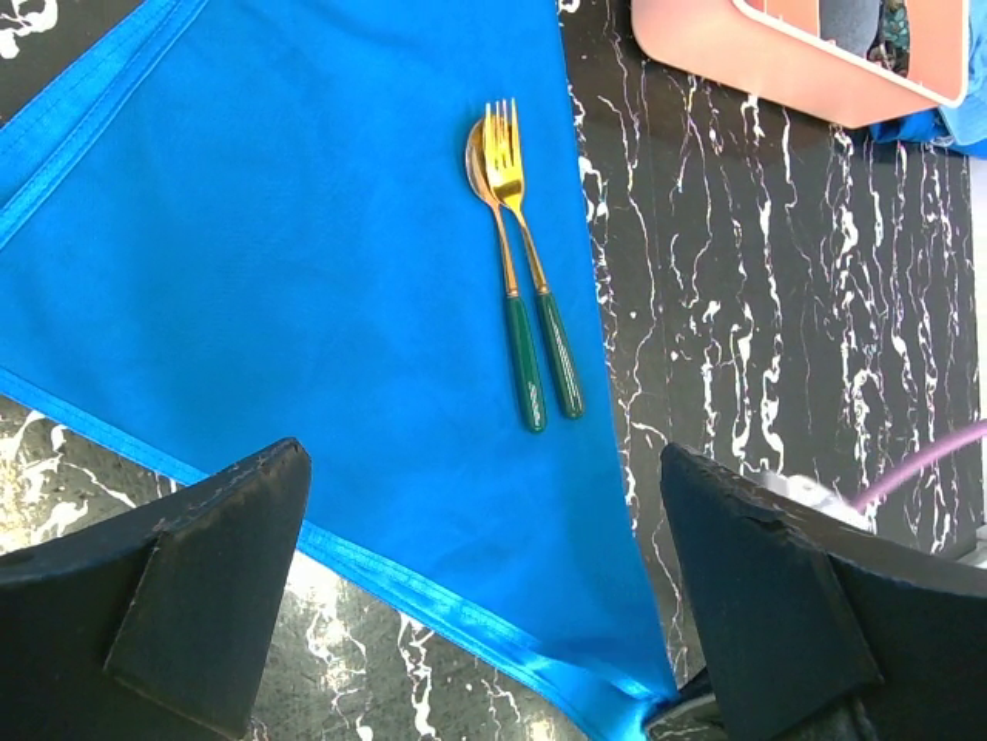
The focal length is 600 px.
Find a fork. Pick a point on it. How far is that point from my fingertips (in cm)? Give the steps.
Where the fingertips would meet: pixel (487, 454), depth ≈ 14.9 cm
Fork: pixel (501, 138), depth ≈ 34.7 cm
Ahead = object depth − fingertip depth = 34.7 − 14.9 = 19.8 cm
Right of the fingertips ≈ 0.6 cm
Down from the fingertips ≈ -15.7 cm
Distance = √(ahead² + right² + down²) = √(19.8² + 0.6² + (-15.7)²) = 25.3 cm
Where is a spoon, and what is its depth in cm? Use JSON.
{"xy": [518, 331], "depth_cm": 35.5}
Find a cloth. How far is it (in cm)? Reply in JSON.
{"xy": [249, 243], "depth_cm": 28.5}
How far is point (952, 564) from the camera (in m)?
0.08
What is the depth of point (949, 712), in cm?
6.2
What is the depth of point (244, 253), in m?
0.28
